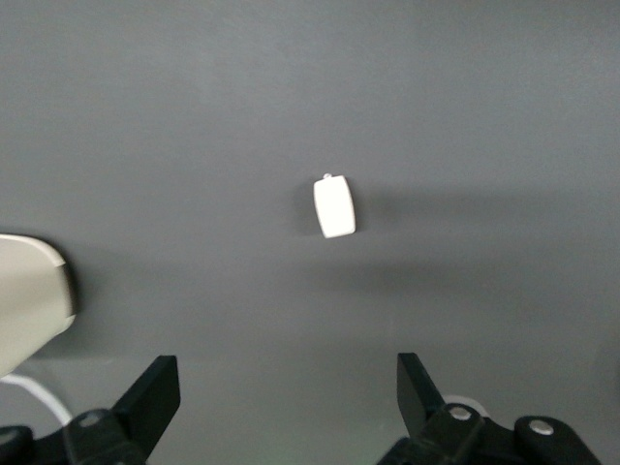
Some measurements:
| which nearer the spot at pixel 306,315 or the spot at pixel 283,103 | the spot at pixel 283,103 |
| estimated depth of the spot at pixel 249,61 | 39 cm |
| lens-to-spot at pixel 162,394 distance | 14 cm |
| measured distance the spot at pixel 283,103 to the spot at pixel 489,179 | 24 cm |
